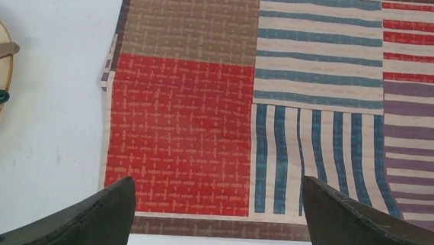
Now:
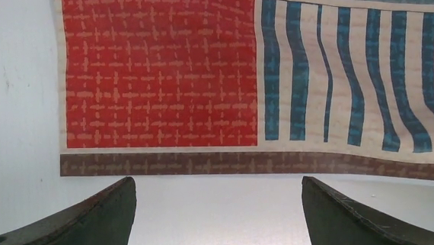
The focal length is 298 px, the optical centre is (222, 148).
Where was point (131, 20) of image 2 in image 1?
[161, 119]
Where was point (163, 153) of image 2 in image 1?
[175, 218]
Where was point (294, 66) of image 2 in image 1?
[277, 158]
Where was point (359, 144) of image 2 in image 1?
hidden
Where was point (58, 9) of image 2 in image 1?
[108, 107]
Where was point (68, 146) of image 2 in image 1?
hidden
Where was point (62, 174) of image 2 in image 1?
hidden
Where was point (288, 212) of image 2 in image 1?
out of view
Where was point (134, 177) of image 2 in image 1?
[151, 236]
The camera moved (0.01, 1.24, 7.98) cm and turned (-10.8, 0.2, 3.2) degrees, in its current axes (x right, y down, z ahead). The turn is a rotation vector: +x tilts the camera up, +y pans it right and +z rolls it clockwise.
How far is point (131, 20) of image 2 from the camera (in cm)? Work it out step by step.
In image 1: (161, 119)
Lens distortion: small
With the camera's turn undone = (161, 119) rotated by (10.8, -0.2, -3.2) degrees = (154, 64)
Disparity in y = 64 - 20 = 44 px
Pixels from centre = 64 - 148 = -84 px
Depth = (focal length · move down - pixels from centre · move ahead) / disparity = (298 · 1.24 - (-84) · 7.98) / 44 = (369.52 - (-670.32)) / 44 = 1039.84 / 44 = 23.6 cm
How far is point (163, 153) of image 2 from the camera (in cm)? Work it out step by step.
In image 1: (175, 218)
Lens distortion: small
With the camera's turn undone = (175, 218) rotated by (10.8, -0.2, -3.2) degrees = (178, 163)
Disparity in x = 178 - 163 = 15 px
Pixels from centre = 178 - 222 = -44 px
Depth = (focal length · move right - pixels from centre · move ahead) / disparity = (298 · 0.01 - (-44) · 7.98) / 15 = (2.98 - (-351.12)) / 15 = 354.1 / 15 = 23.6 cm
